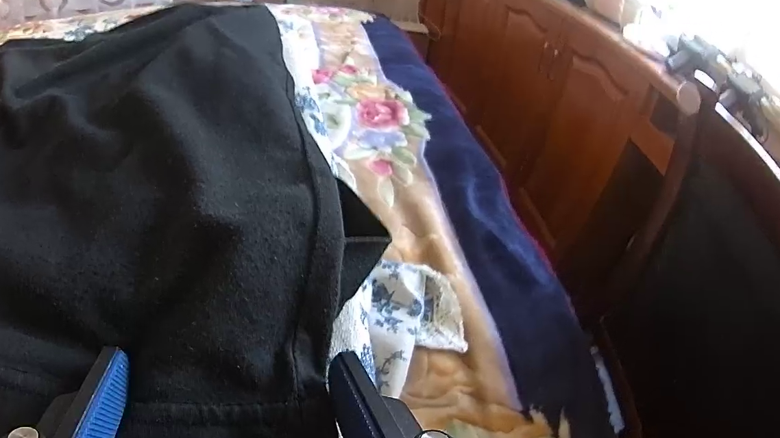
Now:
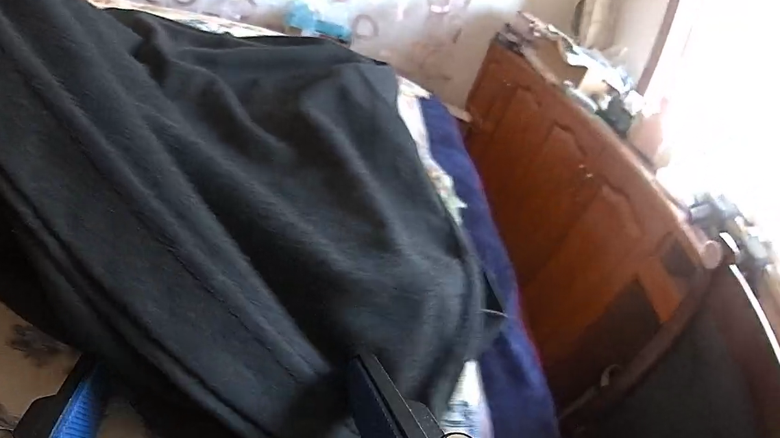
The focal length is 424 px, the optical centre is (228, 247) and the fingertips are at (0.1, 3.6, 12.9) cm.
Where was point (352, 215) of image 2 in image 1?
[161, 186]
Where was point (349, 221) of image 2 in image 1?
[156, 194]
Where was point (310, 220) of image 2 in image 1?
[119, 210]
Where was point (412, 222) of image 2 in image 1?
[250, 166]
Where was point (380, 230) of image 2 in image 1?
[187, 192]
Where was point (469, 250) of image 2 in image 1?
[322, 173]
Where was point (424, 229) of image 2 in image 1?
[267, 169]
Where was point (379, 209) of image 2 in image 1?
[192, 167]
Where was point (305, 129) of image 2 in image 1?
[133, 107]
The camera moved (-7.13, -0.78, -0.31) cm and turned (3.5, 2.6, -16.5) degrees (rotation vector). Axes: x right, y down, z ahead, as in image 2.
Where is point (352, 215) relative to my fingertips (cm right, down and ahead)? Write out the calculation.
Same point in image 1: (161, 186)
Lens distortion: small
Corrected for the turn = (161, 186) rotated by (-3.5, -2.6, 16.5) degrees = (158, 192)
Disparity in x = 158 - 352 = -194 px
Pixels from centre = 158 - 228 = -70 px
Depth = (focal length * move right - pixels from centre * move ahead) / disparity = (424 * (-7.13) - (-70) * (-0.31)) / (-194) = (-3023.12 - 21.7) / (-194) = -3044.82 / (-194) = 15.7 cm
Right of the camera = (x - centre x) * depth / focal length = (352 - 228) * 15.7 / 424 = 4.6 cm
Down from the camera = (y - centre y) * depth / focal length = (215 - 247) * 15.7 / 424 = -1.2 cm
Offset = (right, down, depth) - fingertips = (4.6, -1.2, 15.7) - (0.1, 3.6, 12.9) = (4.5, -4.8, 2.8) cm
Between the fingers? no
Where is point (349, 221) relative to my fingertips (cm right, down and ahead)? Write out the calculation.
Same point in image 1: (156, 194)
Lens distortion: small
Corrected for the turn = (156, 194) rotated by (-3.5, -2.6, 16.5) degrees = (151, 198)
Disparity in x = 151 - 349 = -198 px
Pixels from centre = 151 - 228 = -77 px
Depth = (focal length * move right - pixels from centre * move ahead) / disparity = (424 * (-7.13) - (-77) * (-0.31)) / (-198) = (-3023.12 - 23.87) / (-198) = -3046.99 / (-198) = 15.4 cm
Right of the camera = (x - centre x) * depth / focal length = (349 - 228) * 15.4 / 424 = 4.4 cm
Down from the camera = (y - centre y) * depth / focal length = (221 - 247) * 15.4 / 424 = -0.9 cm
Offset = (right, down, depth) - fingertips = (4.4, -0.9, 15.4) - (0.1, 3.6, 12.9) = (4.3, -4.5, 2.5) cm
Between the fingers? no
